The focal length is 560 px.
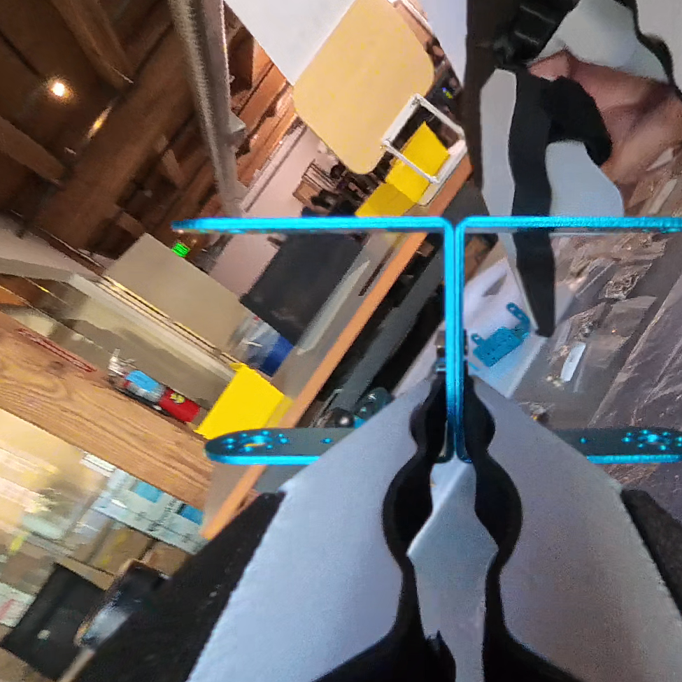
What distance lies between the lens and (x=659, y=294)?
36.2cm

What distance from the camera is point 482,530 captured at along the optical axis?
0.368 m

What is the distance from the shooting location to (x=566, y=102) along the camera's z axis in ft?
0.700

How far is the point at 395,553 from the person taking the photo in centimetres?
7.9

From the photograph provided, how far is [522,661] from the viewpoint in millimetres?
60

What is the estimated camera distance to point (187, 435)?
8.805ft

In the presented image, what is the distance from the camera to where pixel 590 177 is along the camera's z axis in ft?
0.705

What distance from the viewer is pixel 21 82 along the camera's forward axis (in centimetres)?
593.4

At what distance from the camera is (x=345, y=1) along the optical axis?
138.4 cm
